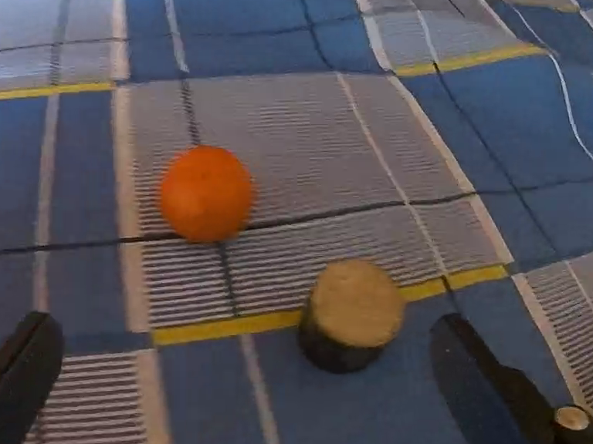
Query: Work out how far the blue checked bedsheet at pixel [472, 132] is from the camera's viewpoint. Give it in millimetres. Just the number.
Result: 270
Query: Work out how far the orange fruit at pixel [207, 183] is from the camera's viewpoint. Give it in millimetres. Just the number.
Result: 183
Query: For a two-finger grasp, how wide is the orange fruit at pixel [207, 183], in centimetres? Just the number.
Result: 3.7
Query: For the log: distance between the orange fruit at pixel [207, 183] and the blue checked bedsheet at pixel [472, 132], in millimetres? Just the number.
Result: 182
